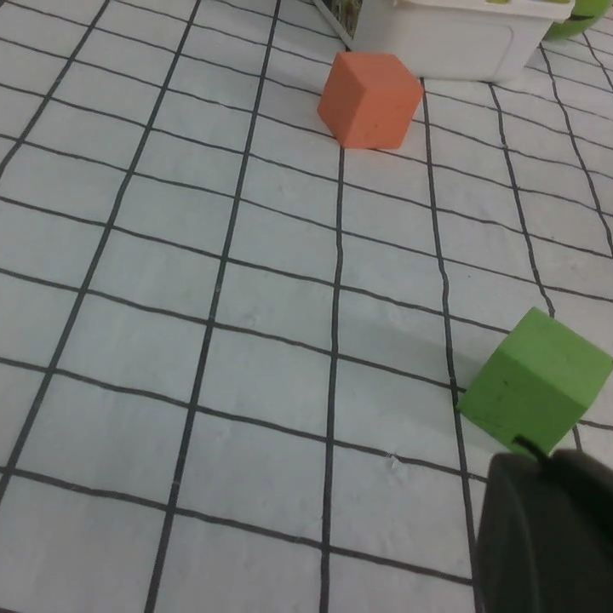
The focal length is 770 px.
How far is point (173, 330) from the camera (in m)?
0.28
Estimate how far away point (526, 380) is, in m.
0.27
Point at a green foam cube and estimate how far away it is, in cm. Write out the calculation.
Pixel: (535, 382)
Edges: (497, 440), (575, 333)
Apparent span = sqrt((575 - 497)**2 + (440 - 333)**2) = 132 px
Actual span ~ 4.9 cm
Depth = focal length * actual span / apparent span = 770 * 4.9 / 132 = 28.6 cm
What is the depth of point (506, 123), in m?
0.48
